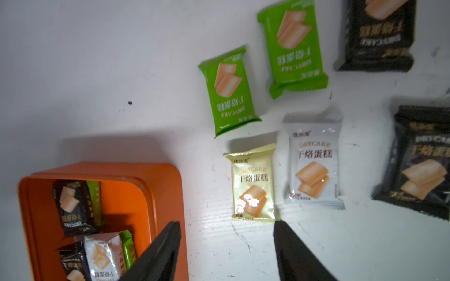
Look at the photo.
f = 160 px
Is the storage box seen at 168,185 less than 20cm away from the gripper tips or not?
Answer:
Yes.
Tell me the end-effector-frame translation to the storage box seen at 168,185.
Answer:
6.4cm to the left, then 3.2cm down, then 7.1cm forward.
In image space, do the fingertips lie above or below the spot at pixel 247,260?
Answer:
Above.
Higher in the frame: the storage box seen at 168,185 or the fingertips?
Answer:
The storage box seen at 168,185.
